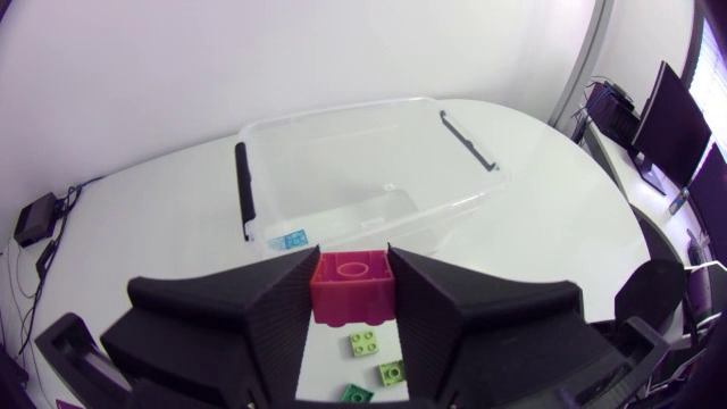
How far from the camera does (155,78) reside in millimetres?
378

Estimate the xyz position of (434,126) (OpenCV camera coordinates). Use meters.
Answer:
(0.123, -0.088, 0.367)

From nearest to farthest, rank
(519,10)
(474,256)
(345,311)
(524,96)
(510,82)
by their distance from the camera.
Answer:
(345,311) → (474,256) → (519,10) → (510,82) → (524,96)

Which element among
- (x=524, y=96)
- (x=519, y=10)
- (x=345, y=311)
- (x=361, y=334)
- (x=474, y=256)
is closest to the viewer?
(x=345, y=311)

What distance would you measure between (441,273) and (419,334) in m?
0.018

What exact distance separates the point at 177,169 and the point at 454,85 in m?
0.803

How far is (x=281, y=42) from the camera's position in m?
0.455

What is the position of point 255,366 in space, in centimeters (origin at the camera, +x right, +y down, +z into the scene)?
(-2.0, 3.8, 4.1)

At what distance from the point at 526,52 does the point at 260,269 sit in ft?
3.553

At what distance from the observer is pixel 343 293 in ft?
0.289

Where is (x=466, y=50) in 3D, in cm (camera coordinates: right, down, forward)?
(33.7, -40.0, 63.8)

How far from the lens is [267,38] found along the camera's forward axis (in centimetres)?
43.6

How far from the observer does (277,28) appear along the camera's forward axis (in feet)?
1.409

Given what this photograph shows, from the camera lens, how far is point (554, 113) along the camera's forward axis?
2.332ft

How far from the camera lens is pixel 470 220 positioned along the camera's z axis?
42.9cm

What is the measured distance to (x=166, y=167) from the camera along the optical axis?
18.58 inches

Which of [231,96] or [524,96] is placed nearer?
[231,96]

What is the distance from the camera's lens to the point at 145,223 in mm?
373

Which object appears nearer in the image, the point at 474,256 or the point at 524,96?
the point at 474,256

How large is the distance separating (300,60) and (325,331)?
1.674 ft

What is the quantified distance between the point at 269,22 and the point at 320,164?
12.48 inches

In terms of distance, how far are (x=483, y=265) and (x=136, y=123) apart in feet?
2.467

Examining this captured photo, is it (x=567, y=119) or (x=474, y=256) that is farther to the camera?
(x=567, y=119)
